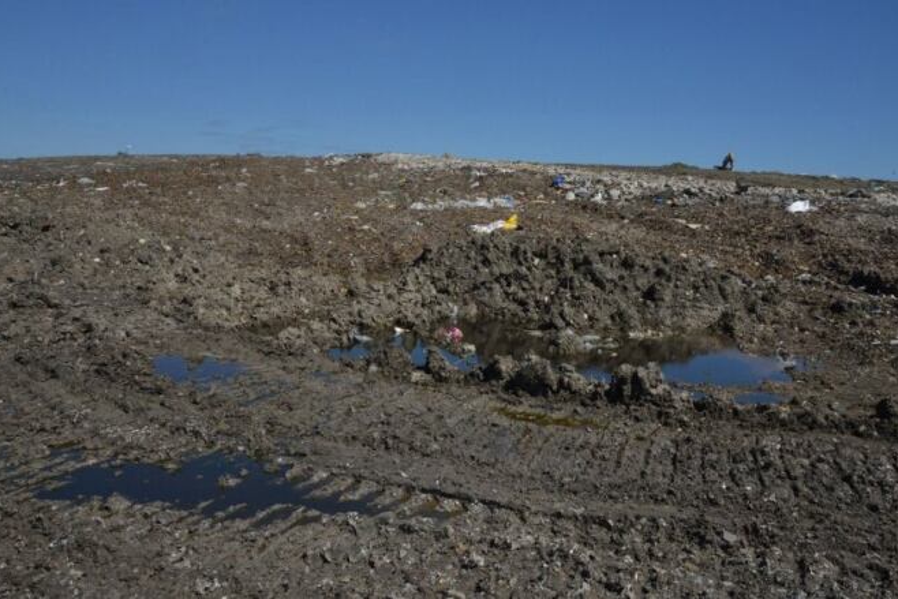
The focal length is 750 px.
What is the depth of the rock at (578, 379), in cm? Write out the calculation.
Opposite edges: (558, 366), (592, 391)
Physical span ≈ 38.2 cm
Span in the image = √((592 - 558)² + (391 - 366)²) = 42 px
Depth = focal length · physical span / span in the image = 750 · 38.2 / 42 = 682.1 cm
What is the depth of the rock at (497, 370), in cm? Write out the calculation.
Opposite edges: (481, 369), (517, 369)
Physical span ≈ 34.2 cm
Span in the image = 517 - 481 = 36 px
Depth = focal length · physical span / span in the image = 750 · 34.2 / 36 = 712.5 cm
